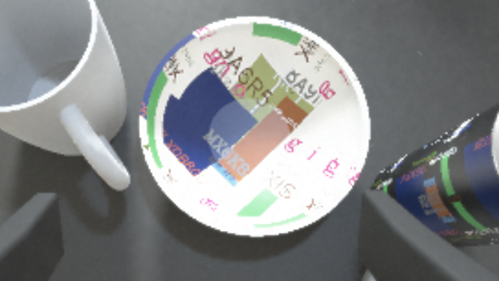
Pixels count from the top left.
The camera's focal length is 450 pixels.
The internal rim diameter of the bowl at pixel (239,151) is 120mm.
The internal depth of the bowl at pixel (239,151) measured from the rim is 37mm.
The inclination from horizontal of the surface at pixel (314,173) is 41°.
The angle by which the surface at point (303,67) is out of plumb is 42°.
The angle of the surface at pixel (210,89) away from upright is 54°.
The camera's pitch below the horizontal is 74°.
